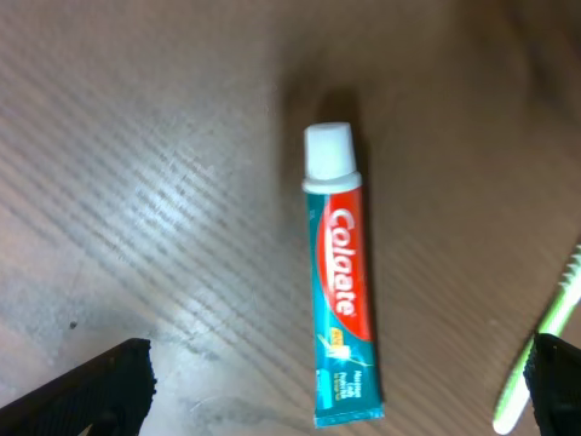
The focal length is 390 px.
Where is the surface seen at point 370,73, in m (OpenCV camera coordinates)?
(0.031, -0.056, 0.149)

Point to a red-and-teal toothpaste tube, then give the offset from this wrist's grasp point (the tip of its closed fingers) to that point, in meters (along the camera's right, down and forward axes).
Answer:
[339,302], offset (0.011, 0.000, 0.063)

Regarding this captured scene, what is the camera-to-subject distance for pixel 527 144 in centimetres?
15.4

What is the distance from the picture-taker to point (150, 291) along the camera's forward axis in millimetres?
181

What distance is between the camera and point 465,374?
191 millimetres

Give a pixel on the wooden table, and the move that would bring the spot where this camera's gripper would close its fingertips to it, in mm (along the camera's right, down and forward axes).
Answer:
(125, 182), offset (-75, -48, 71)

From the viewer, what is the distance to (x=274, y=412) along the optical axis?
7.91 inches

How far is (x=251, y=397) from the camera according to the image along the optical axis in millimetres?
198

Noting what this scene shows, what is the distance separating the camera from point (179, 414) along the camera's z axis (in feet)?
0.666

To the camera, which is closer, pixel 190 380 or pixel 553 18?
pixel 553 18

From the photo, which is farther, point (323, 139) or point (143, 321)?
point (143, 321)

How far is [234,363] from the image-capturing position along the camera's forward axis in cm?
19.2

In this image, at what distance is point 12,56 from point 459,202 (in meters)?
0.181

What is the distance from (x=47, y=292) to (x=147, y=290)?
4.3cm

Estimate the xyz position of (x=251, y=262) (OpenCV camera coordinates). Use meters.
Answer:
(-0.017, 0.019, 0.175)

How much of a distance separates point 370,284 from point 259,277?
5.0 cm

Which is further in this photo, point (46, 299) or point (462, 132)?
point (46, 299)

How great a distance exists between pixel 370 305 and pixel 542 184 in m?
0.093

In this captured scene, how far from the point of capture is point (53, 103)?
6.22 inches
